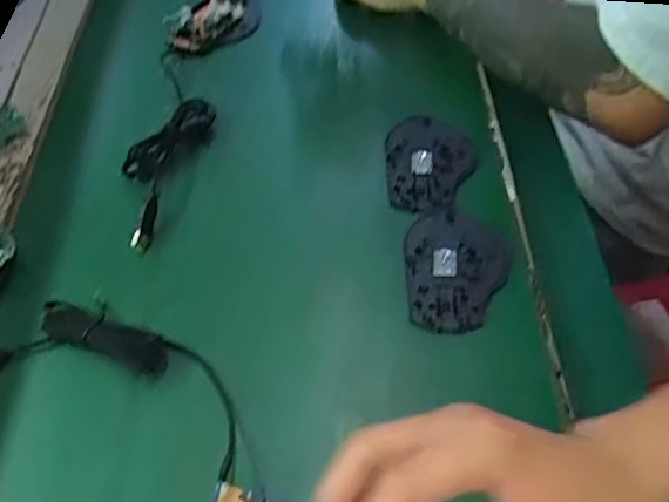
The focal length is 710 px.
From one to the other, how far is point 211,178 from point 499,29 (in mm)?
290

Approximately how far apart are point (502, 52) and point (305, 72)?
20.8 cm

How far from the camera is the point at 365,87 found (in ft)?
2.46

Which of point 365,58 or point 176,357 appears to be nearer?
point 176,357

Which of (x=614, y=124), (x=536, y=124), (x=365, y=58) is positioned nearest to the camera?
(x=614, y=124)

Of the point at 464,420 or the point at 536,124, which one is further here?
the point at 536,124

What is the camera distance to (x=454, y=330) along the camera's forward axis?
0.49m

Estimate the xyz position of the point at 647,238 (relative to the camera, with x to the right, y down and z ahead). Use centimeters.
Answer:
(34.6, -1.4, 78.8)

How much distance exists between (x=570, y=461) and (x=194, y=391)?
0.26 m

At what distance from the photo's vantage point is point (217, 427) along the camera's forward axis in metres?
0.46

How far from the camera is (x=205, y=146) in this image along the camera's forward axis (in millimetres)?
636

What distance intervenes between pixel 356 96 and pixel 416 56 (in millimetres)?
94

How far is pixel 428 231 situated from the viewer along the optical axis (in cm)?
55.3

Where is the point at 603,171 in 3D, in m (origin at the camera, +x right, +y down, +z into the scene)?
(0.297, -0.087, 0.785)

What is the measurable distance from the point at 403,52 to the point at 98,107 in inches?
13.03

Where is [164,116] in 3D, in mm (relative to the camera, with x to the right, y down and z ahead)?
(-163, -129, 685)

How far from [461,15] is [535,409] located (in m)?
0.39

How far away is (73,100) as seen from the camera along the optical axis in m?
0.72

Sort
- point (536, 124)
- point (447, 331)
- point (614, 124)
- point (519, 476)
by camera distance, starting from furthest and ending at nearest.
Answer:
point (536, 124)
point (614, 124)
point (447, 331)
point (519, 476)

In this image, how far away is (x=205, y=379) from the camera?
1.601ft

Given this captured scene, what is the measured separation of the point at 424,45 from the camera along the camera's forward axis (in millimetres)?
753

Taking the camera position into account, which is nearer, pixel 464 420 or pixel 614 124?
pixel 464 420

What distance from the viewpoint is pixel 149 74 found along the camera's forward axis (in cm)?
69.9
